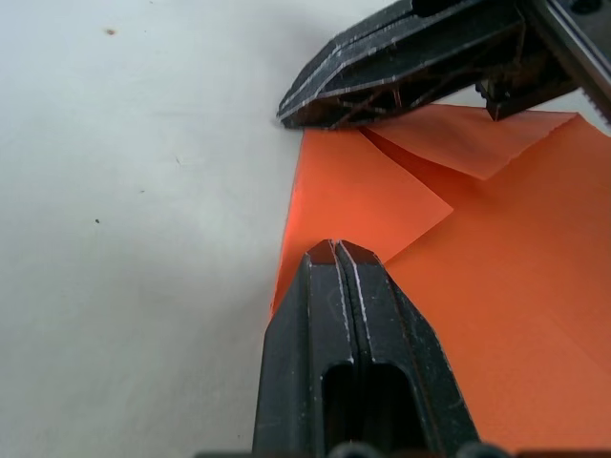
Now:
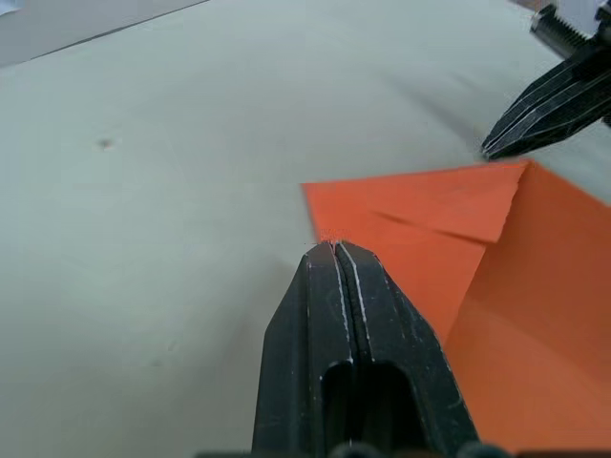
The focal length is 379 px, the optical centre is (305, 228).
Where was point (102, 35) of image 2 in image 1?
out of view
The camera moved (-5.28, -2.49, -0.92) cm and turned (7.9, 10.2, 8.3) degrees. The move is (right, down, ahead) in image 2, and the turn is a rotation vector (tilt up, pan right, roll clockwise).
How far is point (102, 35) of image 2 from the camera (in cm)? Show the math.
Same point in image 1: out of view, so can't triangulate
Depth ≈ 17.2 cm
